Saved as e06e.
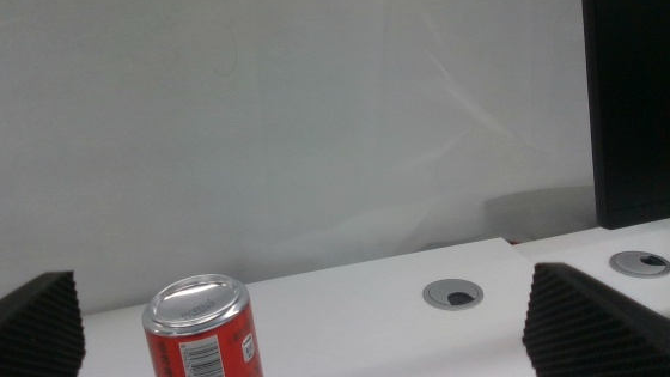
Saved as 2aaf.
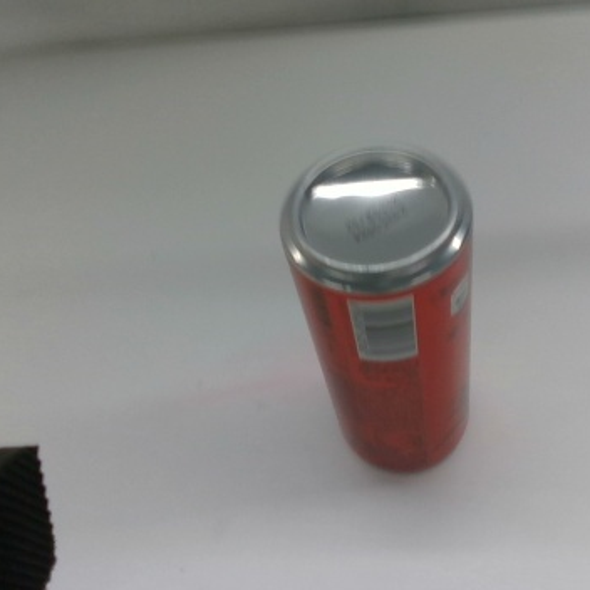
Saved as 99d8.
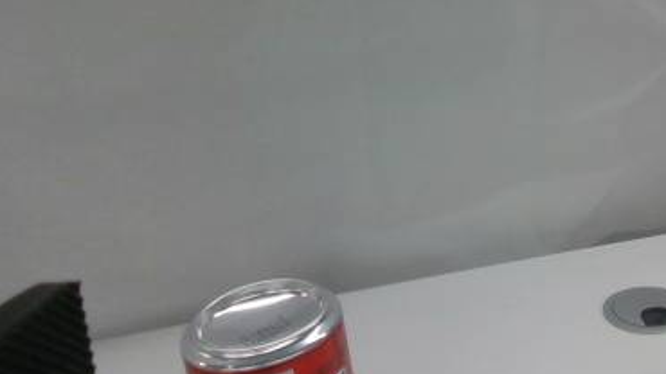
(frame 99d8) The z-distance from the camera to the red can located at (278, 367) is 0.264 meters.
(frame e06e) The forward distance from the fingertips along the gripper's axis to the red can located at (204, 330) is 0.119 meters.
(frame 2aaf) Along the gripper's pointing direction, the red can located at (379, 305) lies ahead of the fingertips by 0.103 meters.
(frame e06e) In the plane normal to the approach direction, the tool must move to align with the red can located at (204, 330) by 0.046 meters left and 0.095 meters down.
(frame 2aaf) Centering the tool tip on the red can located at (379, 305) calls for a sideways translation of 0.004 meters right.
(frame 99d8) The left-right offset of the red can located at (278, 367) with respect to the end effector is 0.045 meters left.
